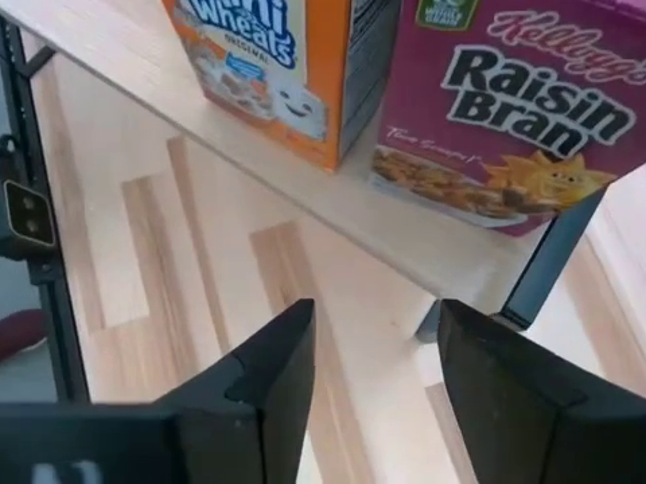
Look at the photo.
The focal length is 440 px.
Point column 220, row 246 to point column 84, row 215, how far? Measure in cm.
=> A string stretched from point column 220, row 246 to point column 84, row 215 would measure 11.0 centimetres.
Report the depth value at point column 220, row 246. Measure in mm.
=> The range from the camera to point column 220, row 246 is 340 millimetres.
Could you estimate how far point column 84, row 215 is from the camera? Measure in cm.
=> The distance between the lens and point column 84, row 215 is 34.5 centimetres.
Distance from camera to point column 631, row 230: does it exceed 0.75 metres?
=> no
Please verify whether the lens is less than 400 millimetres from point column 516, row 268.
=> yes
